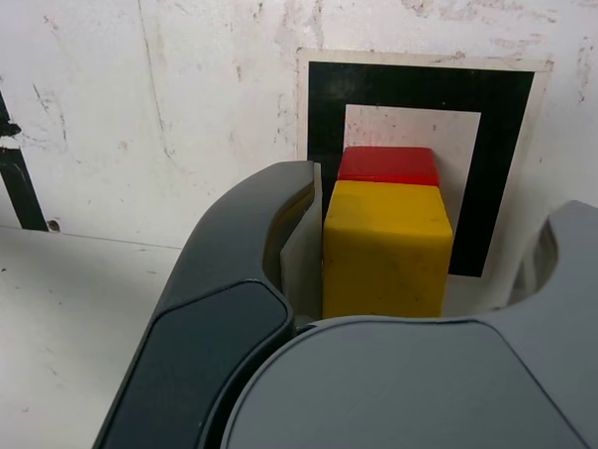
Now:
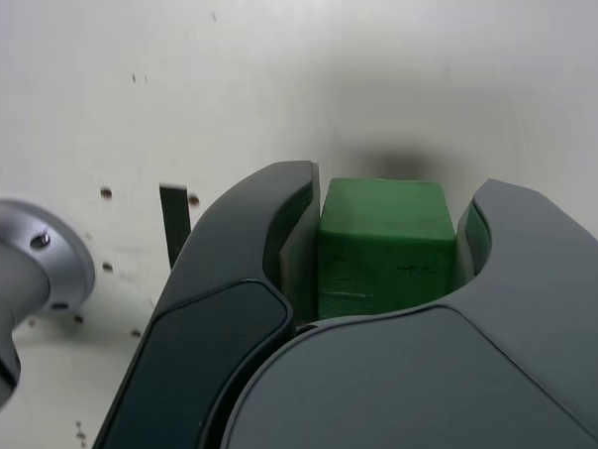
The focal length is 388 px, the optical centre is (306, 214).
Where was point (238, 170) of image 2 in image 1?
out of view
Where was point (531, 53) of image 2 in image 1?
out of view
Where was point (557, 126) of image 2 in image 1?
out of view
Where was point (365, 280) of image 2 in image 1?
moved
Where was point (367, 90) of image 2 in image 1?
out of view
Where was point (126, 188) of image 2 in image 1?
out of view
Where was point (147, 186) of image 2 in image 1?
out of view
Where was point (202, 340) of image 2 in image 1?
on the gripper
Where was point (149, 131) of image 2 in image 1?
out of view
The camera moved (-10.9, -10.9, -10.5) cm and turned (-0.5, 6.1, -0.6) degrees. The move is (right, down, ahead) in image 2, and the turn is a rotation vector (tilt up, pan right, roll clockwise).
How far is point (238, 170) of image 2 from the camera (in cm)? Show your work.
In image 1: out of view, so can't triangulate
Depth by eye ≈ 25.7 cm
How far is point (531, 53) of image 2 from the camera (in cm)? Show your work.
In image 1: out of view, so can't triangulate
Depth by eye ≈ 20.9 cm
